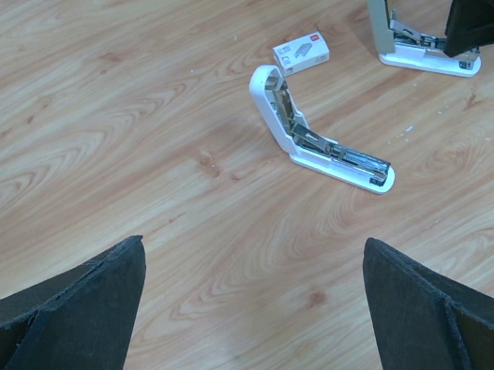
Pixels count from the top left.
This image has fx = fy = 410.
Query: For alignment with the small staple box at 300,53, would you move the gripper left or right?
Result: Right.
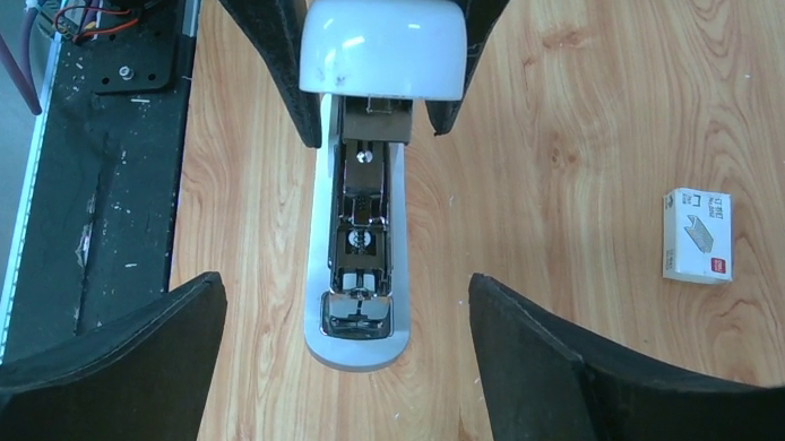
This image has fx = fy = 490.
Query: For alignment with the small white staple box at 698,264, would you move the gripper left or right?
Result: Right.
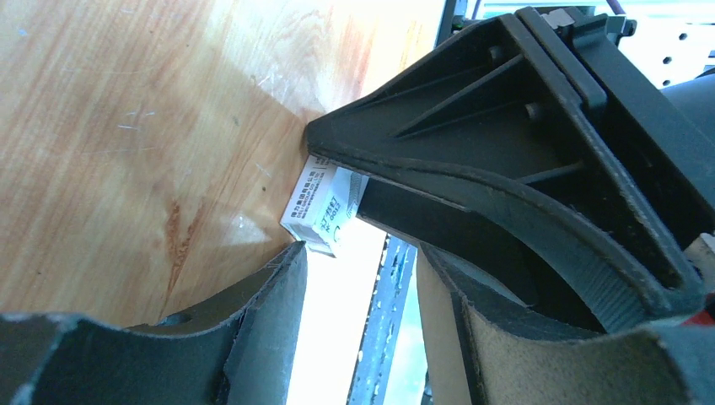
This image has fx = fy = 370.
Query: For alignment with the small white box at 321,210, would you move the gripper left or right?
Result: Left.
